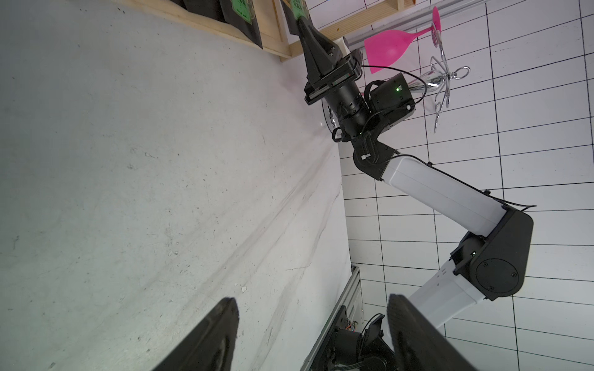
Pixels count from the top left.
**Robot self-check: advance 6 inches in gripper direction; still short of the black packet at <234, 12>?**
Yes

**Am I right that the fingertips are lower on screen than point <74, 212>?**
Yes

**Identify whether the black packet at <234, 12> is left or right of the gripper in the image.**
Left

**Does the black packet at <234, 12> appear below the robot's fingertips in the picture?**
No

